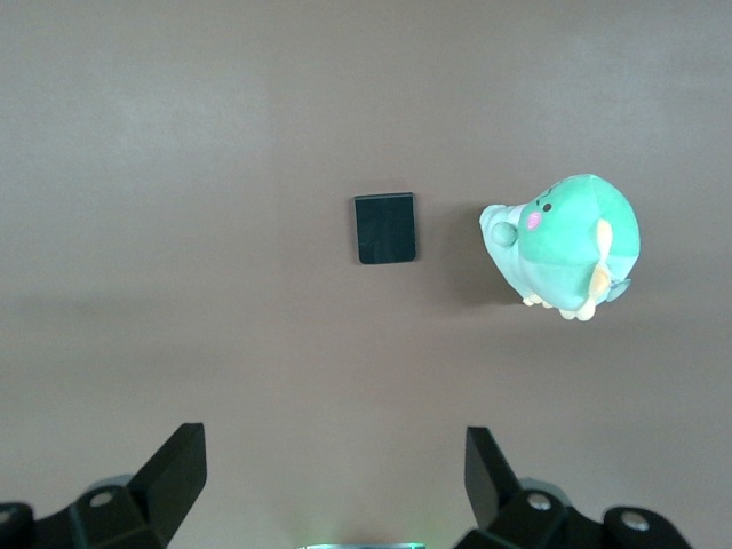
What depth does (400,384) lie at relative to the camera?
0.602 meters

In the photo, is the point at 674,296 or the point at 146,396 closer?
the point at 674,296

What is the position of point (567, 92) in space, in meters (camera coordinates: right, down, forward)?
(0.234, -0.217, 0.517)

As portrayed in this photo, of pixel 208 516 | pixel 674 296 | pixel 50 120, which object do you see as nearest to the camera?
pixel 50 120

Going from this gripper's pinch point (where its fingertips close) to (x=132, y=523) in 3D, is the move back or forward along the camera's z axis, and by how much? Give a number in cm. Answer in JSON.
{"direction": "back", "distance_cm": 6.6}

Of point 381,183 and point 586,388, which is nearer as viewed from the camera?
point 381,183

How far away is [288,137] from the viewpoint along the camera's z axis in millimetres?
533

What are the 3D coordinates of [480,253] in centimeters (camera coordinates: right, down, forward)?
(14.2, -2.9, 56.1)

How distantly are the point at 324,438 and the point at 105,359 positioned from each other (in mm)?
318

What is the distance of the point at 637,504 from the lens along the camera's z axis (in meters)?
0.637

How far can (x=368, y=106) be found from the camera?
524mm

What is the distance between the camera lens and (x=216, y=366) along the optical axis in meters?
0.599

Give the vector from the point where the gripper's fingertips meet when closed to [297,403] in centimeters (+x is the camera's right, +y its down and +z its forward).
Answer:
(-8.7, 11.5, 44.6)

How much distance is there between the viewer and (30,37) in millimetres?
512

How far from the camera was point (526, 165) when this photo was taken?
0.536m

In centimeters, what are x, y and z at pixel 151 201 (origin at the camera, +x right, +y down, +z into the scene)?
(-27.2, -9.3, 55.1)

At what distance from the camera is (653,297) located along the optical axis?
57.0cm

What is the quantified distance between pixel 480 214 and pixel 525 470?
0.372 meters

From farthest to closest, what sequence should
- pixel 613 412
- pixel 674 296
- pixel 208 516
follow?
1. pixel 208 516
2. pixel 613 412
3. pixel 674 296

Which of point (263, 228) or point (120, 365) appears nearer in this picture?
point (263, 228)

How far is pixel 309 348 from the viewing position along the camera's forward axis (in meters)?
0.592

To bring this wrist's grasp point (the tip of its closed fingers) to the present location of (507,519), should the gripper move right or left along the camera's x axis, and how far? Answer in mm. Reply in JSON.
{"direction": "right", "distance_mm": 43}

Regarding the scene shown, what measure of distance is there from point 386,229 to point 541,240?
0.205 meters

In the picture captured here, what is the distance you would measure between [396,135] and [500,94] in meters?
0.131

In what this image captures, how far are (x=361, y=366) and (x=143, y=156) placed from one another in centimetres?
38.3

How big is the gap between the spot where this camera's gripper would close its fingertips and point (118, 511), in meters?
0.078

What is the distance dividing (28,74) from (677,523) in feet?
3.451
